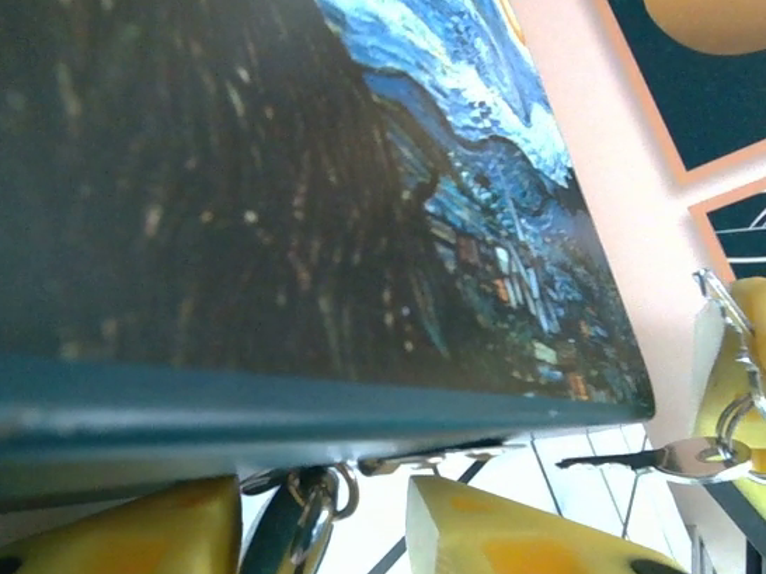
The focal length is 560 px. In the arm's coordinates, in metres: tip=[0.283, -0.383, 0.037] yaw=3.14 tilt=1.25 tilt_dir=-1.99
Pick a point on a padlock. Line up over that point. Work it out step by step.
Padlock: at (292, 548)
Going straight down, the gripper lands at: (320, 500)
Offset right in the image ≈ -0.003 m
Offset up in the image ≈ -0.008 m
Image right, in the arm's axes = (cos(yaw), sin(yaw)) = (cos(3.14), sin(3.14)) = (-1.000, 0.002)
Image up, in the arm's axes = (-sin(yaw), cos(yaw)) = (-0.002, -1.000)
Move = offset right × image right + offset up × image up = -0.003 × (-1.000, 0.002) + (-0.008) × (-0.002, -1.000) = (0.003, 0.008) m
Target = tip + move = (0.283, -0.383) + (0.003, 0.008) = (0.286, -0.375) m
Distance to move = √(0.003² + 0.008²) = 0.009 m
Lined up to begin with (within 0.02 m)? 0.009 < 0.02, so yes
